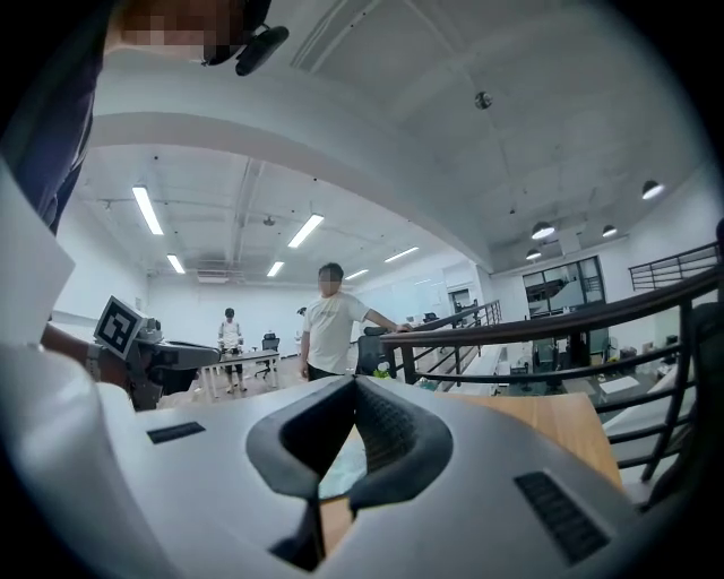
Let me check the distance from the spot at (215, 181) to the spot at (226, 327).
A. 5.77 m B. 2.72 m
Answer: B. 2.72 m
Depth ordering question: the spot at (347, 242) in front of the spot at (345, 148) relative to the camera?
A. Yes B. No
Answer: B. No
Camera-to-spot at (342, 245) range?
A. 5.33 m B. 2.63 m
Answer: A. 5.33 m
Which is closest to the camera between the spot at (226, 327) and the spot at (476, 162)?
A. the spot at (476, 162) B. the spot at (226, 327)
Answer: A. the spot at (476, 162)
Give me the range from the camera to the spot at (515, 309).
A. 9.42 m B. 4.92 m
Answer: B. 4.92 m
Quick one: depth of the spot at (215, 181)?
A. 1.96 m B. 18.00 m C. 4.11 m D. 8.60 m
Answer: A. 1.96 m
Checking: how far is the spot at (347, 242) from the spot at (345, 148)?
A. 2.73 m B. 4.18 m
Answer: B. 4.18 m
